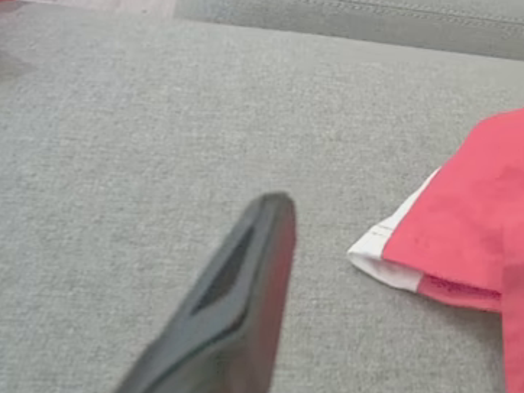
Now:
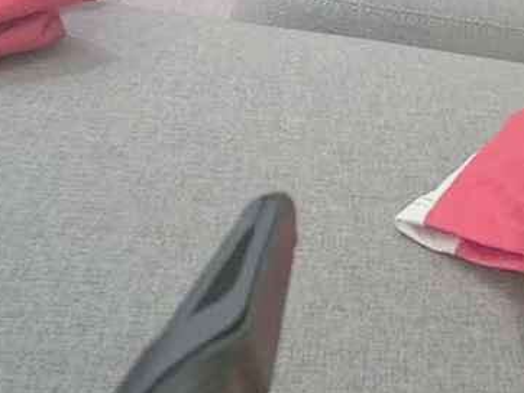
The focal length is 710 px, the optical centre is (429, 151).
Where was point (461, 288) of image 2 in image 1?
[424, 331]
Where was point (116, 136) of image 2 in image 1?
[25, 164]
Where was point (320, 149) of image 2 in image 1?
[263, 169]
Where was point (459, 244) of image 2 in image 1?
[421, 280]
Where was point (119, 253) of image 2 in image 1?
[22, 311]
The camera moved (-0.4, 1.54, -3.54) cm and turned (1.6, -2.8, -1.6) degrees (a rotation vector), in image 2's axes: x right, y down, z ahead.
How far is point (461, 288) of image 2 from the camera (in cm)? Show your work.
In image 1: (424, 331)
Lens distortion: small
Corrected for the turn = (424, 331) rotated by (-1.6, 2.8, 1.6) degrees = (453, 353)
Shift in y = 353 − 288 = 65 px
Pixels from centre = 353 − 151 = 202 px
Depth = (focal length × move down − pixels from centre × move ahead) ÷ shift = (710 × 1.54 − 202 × (-3.54)) ÷ 65 = (1093.4 − (-715.08)) ÷ 65 = 1808.48 ÷ 65 = 27.8 cm
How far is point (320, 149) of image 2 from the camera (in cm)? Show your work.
In image 1: (263, 169)
Lens distortion: small
Corrected for the turn = (263, 169) rotated by (-1.6, 2.8, 1.6) degrees = (298, 184)
Shift in y = 184 − 149 = 35 px
Pixels from centre = 184 − 151 = 33 px
Depth = (focal length × move down − pixels from centre × move ahead) ÷ shift = (710 × 1.54 − 33 × (-3.54)) ÷ 35 = (1093.4 − (-116.82)) ÷ 35 = 1210.22 ÷ 35 = 34.6 cm
